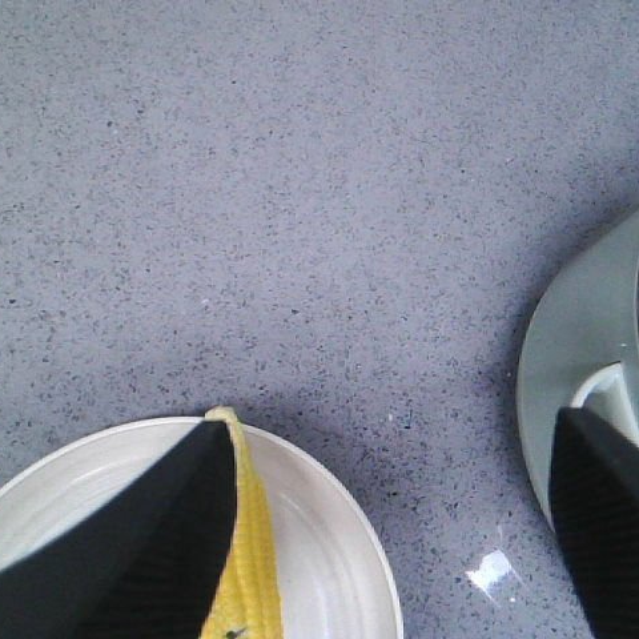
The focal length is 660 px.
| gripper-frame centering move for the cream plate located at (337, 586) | 0.9 inches left; 6.6 inches down |
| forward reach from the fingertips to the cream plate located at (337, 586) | 5.4 inches |
